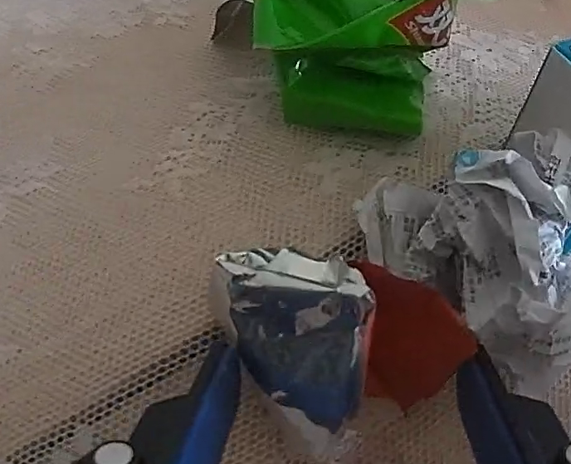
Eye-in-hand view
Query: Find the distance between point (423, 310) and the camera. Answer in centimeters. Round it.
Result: 11 cm
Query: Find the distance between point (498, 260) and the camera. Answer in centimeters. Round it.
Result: 11 cm
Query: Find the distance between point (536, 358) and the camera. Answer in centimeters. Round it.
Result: 11 cm
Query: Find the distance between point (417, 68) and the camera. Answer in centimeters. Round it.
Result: 16 cm
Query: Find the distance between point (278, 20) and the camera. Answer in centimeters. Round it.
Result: 15 cm
